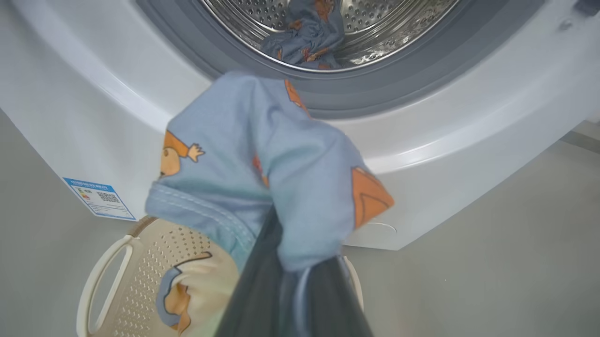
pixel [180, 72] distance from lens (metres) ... 0.201
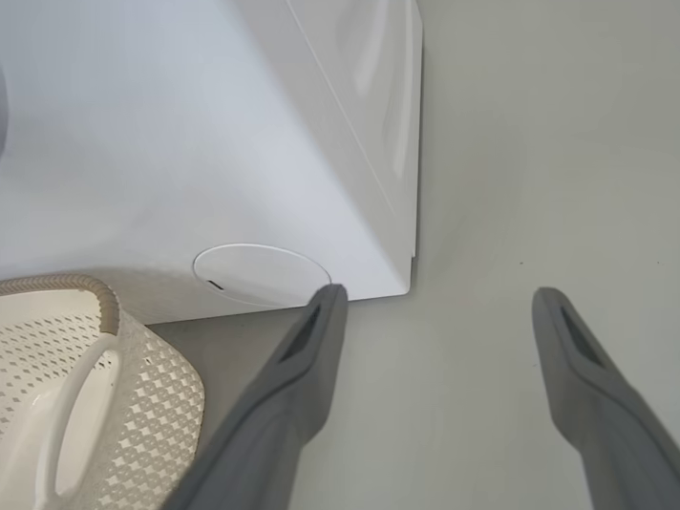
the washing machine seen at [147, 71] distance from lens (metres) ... 0.223
